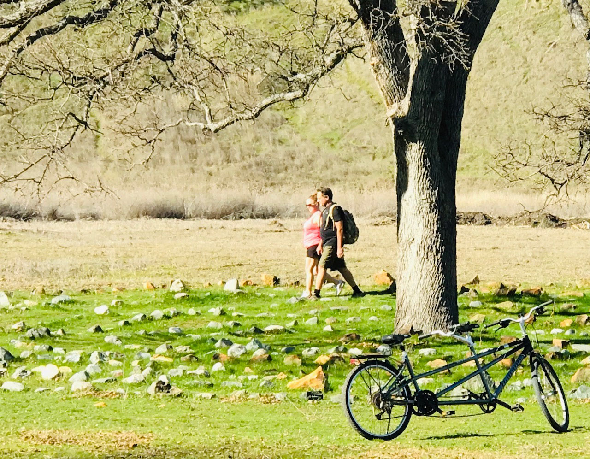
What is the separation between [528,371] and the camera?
12.2 m

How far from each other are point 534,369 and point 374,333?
6.68 meters

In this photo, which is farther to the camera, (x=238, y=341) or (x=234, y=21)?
(x=234, y=21)

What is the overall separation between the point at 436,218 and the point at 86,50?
20.6 ft

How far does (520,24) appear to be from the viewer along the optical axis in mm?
23000

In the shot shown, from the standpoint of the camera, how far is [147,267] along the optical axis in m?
31.4

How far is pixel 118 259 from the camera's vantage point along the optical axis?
34625 mm

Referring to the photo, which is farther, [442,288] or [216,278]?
[216,278]

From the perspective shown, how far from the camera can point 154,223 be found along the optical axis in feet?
188

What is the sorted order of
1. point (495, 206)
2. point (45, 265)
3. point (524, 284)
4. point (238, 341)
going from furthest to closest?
point (495, 206) > point (45, 265) > point (524, 284) > point (238, 341)

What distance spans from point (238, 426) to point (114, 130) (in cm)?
957

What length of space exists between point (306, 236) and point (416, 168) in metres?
5.31

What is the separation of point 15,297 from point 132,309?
3.70m

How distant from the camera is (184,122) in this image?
17750mm

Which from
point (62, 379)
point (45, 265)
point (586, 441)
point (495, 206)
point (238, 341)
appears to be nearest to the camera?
point (586, 441)

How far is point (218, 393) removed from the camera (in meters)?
12.1

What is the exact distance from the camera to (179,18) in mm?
14102

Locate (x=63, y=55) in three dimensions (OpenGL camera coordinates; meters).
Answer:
(-6.24, 4.68, -25.86)

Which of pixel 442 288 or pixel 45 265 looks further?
pixel 45 265

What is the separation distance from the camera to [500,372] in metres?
12.8

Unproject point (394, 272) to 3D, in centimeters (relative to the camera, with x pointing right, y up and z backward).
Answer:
(311, -133, -2995)

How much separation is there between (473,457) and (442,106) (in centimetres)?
852

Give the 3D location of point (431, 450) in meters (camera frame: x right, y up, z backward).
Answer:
(1.20, -1.94, -8.41)
